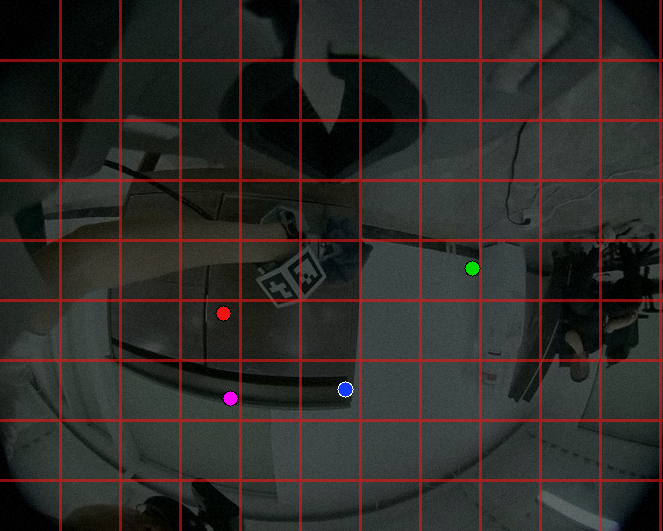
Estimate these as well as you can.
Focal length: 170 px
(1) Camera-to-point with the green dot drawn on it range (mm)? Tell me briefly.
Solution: Roughly 1145 mm from the viewpoint.
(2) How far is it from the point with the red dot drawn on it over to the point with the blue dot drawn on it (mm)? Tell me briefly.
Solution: That's roughly 350 mm.
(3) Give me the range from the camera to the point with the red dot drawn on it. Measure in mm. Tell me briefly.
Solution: Approximately 347 mm.
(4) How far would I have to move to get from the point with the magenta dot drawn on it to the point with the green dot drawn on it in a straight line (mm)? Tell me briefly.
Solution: About 1662 mm, straight-line.
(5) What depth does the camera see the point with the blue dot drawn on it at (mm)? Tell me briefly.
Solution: Around 374 mm.
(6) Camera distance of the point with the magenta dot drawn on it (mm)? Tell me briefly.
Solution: 320 mm from the camera.
